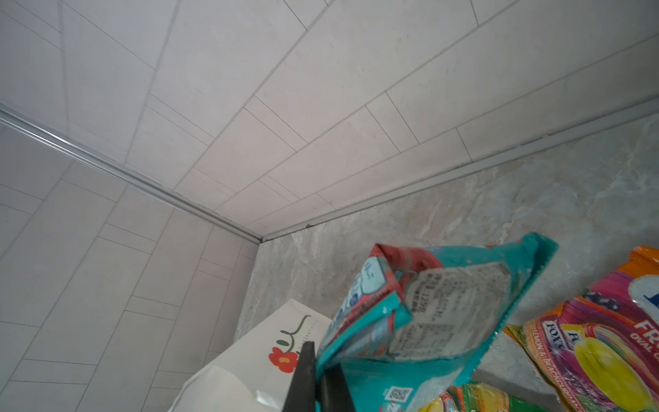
I'm checking: point (552, 201) further than 20 inches from the camera? (yes/no) Answer: No
Give the depth of point (470, 368) relative to the camera. In inches, please. Answer: 4.9
Guess how far point (593, 70) is from the lens. In inches, please. Answer: 11.1
Where along the depth axis is point (192, 95), counting from the camera? In inches, please. Answer: 16.4
Estimate the distance between the camera and point (192, 63). In inches, please. Answer: 14.3
